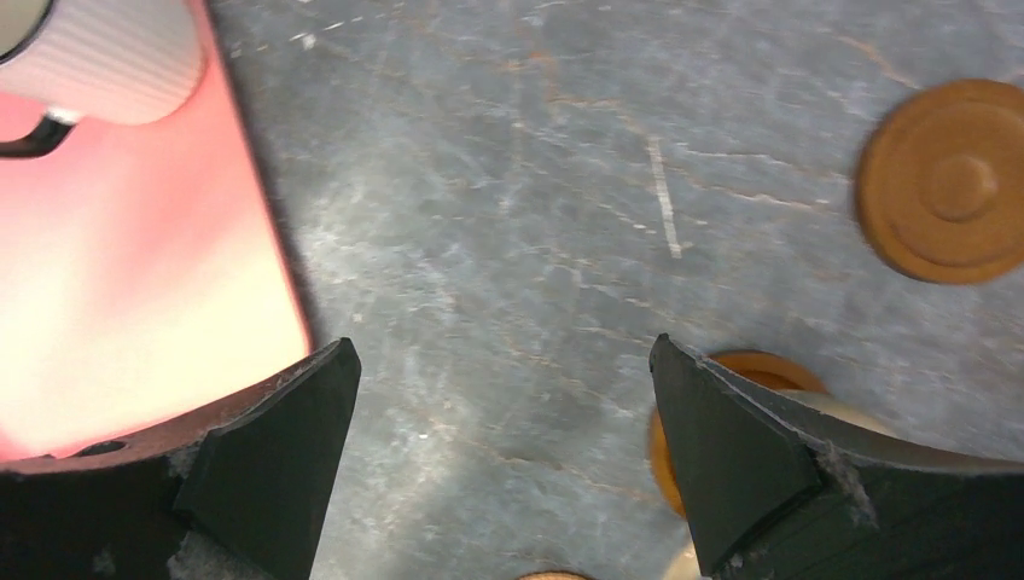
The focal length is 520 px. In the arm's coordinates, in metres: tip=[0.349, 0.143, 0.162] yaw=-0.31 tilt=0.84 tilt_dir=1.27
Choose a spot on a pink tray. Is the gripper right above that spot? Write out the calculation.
Pink tray: at (151, 319)
Going straight down, the gripper lands at: (510, 308)
Offset right in the picture ~ -0.212 m
Offset up in the picture ~ -0.007 m
Picture right, in the arm's axes = (cos(yaw), sin(yaw)) = (cos(-0.31), sin(-0.31)) = (0.952, -0.305)
Picture up, in the arm's axes = (-sin(yaw), cos(yaw)) = (0.305, 0.952)
Move = offset right * picture right + offset up * picture up = -0.212 * (0.952, -0.305) + (-0.007) * (0.305, 0.952) = (-0.204, 0.058) m
Target = tip + move = (0.349, 0.143) + (-0.204, 0.058) = (0.145, 0.201) m
Length of the move = sqrt((-0.204)**2 + 0.058**2) = 0.212 m
Lined up (within 0.02 m)? 0.212 >= 0.02, so no
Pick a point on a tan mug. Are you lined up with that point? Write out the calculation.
Tan mug: at (100, 57)
Going straight down, the gripper lands at: (510, 308)
Offset right in the picture ~ -0.179 m
Offset up in the picture ~ 0.116 m
Picture right, in the arm's axes = (cos(yaw), sin(yaw)) = (cos(-0.31), sin(-0.31)) = (0.952, -0.305)
Picture up, in the arm's axes = (-sin(yaw), cos(yaw)) = (0.305, 0.952)
Move = offset right * picture right + offset up * picture up = -0.179 * (0.952, -0.305) + 0.116 * (0.305, 0.952) = (-0.135, 0.165) m
Target = tip + move = (0.349, 0.143) + (-0.135, 0.165) = (0.214, 0.308) m
Length of the move = sqrt((-0.135)**2 + 0.165**2) = 0.213 m
Lined up (within 0.02 m)? 0.213 >= 0.02, so no
